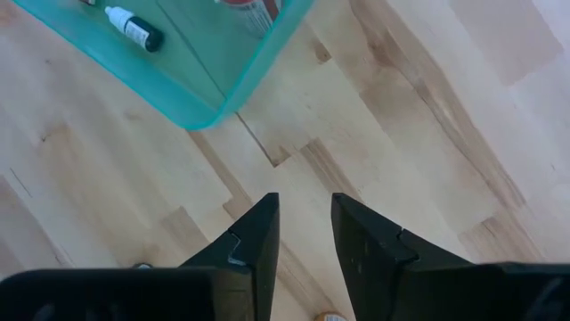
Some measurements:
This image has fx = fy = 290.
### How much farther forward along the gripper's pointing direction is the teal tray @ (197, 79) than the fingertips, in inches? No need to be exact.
about 6 in

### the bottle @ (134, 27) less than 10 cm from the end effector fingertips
no

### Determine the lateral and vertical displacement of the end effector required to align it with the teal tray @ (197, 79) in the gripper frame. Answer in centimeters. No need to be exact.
left by 8 cm, then up by 3 cm

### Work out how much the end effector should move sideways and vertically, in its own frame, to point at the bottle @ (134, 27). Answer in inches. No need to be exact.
left by 5 in, then up by 3 in

